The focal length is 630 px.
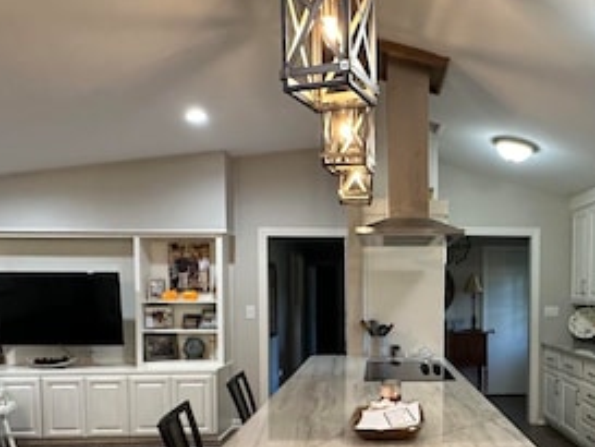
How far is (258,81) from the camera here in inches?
169

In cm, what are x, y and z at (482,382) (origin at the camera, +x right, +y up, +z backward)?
(239, -205, -762)

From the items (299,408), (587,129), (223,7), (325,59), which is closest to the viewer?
(325,59)

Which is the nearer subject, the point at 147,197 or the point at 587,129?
the point at 587,129

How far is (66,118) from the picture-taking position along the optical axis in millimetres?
4791

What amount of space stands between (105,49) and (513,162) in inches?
137

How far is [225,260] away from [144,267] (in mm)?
740

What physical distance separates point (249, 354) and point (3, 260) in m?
2.34

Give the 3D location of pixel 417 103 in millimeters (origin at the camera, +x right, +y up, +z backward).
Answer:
(757, 715, -3921)

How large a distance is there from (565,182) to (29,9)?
4.50 meters

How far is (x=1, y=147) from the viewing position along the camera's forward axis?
17.6 feet

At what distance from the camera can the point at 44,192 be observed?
20.1 feet

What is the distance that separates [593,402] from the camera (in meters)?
4.58

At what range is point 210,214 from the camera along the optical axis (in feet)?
19.5

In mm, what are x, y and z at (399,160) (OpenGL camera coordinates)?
(650, 374, -3905)

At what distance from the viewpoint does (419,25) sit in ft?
11.4

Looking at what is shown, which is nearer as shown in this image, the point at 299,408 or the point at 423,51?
the point at 299,408

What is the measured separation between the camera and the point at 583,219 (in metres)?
5.83

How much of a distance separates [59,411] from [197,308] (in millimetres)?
1449

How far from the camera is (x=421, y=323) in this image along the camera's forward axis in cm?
482

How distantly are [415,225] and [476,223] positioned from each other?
3058mm

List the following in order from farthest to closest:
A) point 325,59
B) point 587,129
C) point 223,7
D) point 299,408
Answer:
1. point 587,129
2. point 223,7
3. point 299,408
4. point 325,59
